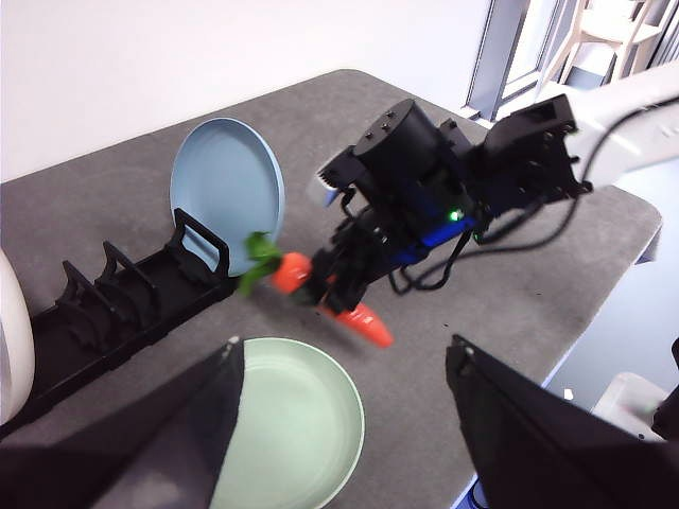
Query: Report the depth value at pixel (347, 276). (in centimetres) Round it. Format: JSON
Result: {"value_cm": 47}
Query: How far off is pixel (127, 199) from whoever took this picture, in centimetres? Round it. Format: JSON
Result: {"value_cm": 76}
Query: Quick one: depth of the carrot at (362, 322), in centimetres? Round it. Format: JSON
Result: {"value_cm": 53}
